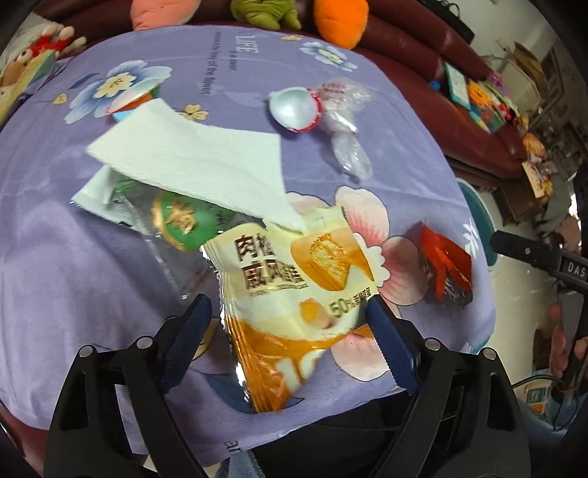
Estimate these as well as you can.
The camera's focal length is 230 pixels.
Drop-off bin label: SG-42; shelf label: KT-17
depth from camera for the spot at pixel <242, 255> Approx. 10.2 cm
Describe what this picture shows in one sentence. A black gripper reaches over a table with a purple floral tablecloth that is scattered with crumpled wrappers, a white napkin and other litter, with a dark red sofa behind it.
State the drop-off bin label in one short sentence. The drop-off bin label is SG-42.
Which of these is closer to the viewer: the spot at pixel <179, 292> or the spot at pixel <417, 168>? The spot at pixel <179, 292>
Can you tell how far the yellow cake wrapper at <294, 290> is from the camera? Approx. 10.3 cm
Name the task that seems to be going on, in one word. Cleaning
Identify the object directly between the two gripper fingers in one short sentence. It is a crumpled yellow and white snack wrapper.
